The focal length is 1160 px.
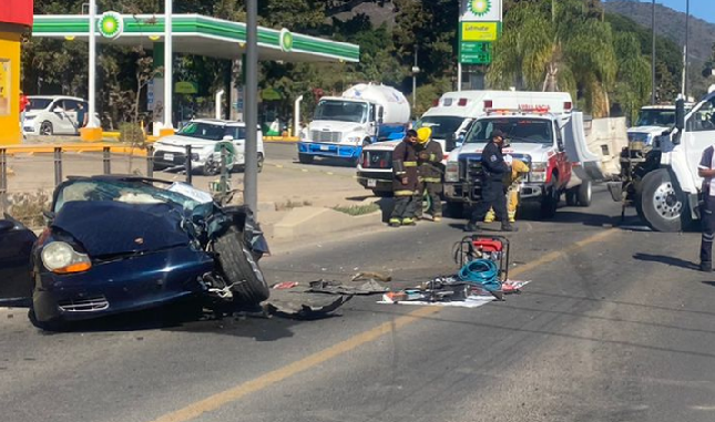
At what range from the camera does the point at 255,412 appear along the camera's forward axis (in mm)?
7237

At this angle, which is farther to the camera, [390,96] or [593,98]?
[593,98]

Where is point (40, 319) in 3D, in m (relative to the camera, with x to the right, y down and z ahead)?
(-2.69, 0.92, 9.98)

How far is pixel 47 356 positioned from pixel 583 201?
705 inches

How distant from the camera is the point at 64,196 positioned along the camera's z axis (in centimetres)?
1080

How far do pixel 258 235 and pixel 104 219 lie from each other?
174 centimetres

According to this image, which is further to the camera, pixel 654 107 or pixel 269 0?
pixel 269 0

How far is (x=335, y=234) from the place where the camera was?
1918 centimetres

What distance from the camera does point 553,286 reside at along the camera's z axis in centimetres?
1287

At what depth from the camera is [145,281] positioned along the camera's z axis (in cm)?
934

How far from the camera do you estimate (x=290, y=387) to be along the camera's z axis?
794 cm

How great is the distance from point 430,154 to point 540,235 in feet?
9.32

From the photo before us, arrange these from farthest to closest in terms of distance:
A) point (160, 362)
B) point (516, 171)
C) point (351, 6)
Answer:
point (351, 6) → point (516, 171) → point (160, 362)

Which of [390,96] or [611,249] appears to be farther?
[390,96]

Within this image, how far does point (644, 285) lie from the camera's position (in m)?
13.1

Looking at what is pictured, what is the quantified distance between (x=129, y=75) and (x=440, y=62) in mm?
26400

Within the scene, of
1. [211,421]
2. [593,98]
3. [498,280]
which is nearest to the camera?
[211,421]

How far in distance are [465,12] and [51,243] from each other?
52784 millimetres

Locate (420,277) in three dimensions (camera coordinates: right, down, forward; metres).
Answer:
(0.72, 0.75, 13.12)

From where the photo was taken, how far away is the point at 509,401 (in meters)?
7.62

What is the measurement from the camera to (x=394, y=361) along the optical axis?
880 centimetres

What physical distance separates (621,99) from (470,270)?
48.4 metres

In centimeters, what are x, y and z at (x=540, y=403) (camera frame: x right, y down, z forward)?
(120, 126, 758)
